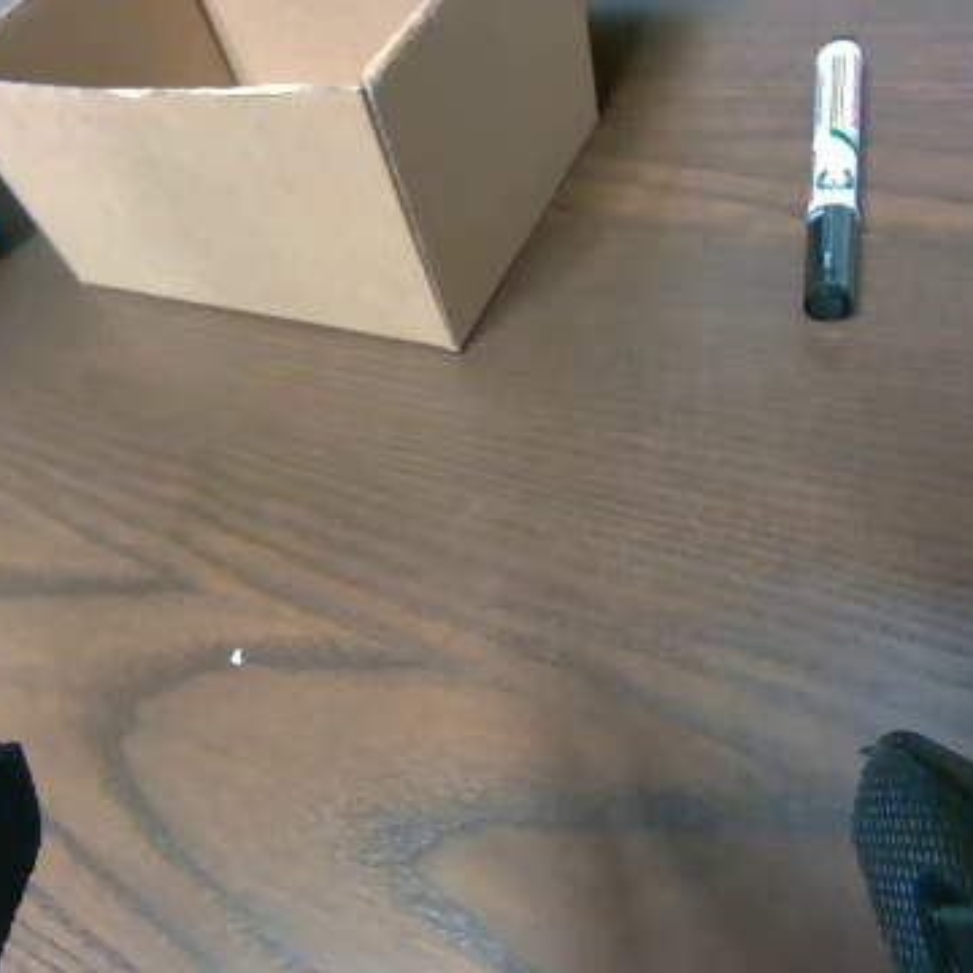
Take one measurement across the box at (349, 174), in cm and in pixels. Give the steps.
True size ~ 21.3 cm
Edges: (1, 174), (563, 174)
Apparent size = 563 - 1 = 562 px
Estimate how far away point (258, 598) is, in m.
0.260
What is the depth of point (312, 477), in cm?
28.3
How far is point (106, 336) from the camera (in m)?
0.358
